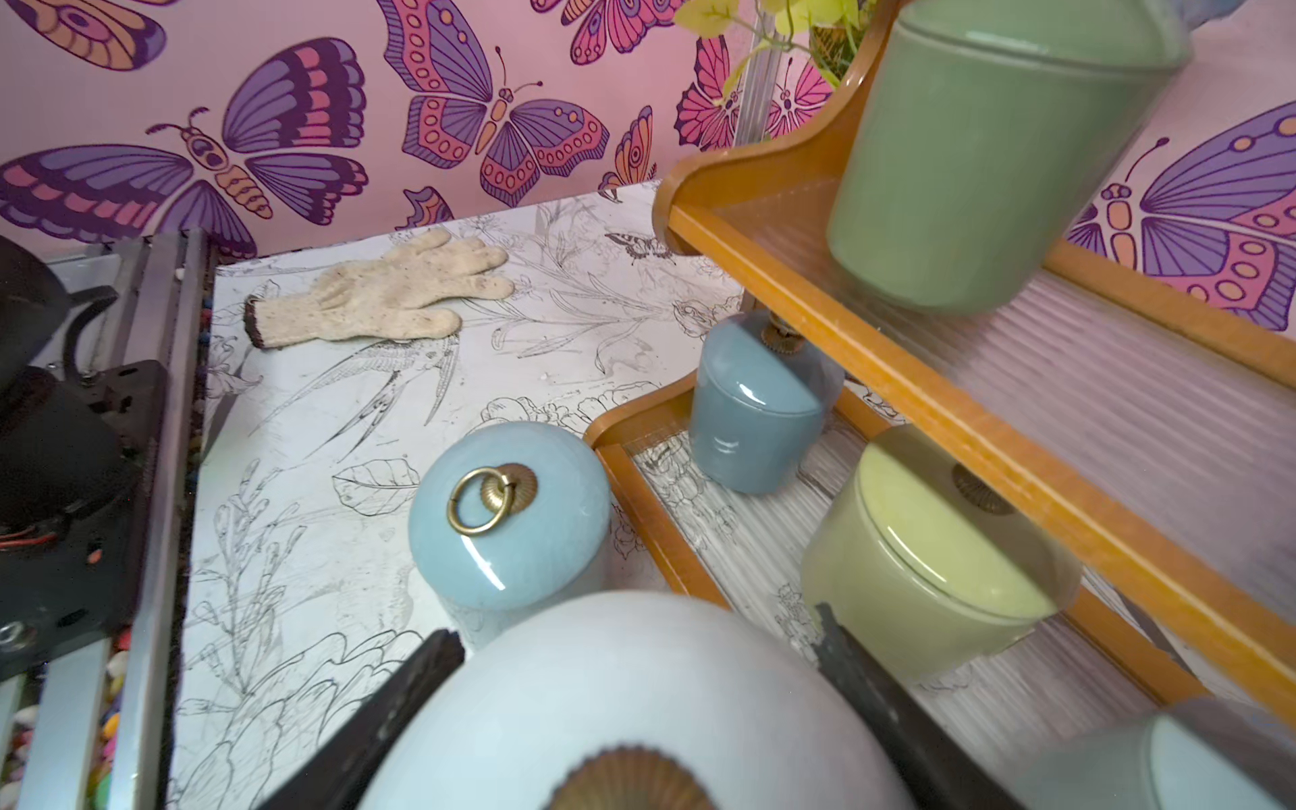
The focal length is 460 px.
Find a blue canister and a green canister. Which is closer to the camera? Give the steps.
Blue canister: at (767, 392), depth ≈ 22.8 cm
Green canister: at (1014, 94), depth ≈ 12.2 cm
Depths: 12.2 < 22.8
Answer: green canister
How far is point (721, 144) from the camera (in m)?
0.747
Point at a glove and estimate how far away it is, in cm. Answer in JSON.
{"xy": [366, 299], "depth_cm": 39.1}
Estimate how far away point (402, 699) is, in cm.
7.4
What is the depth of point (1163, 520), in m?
0.123
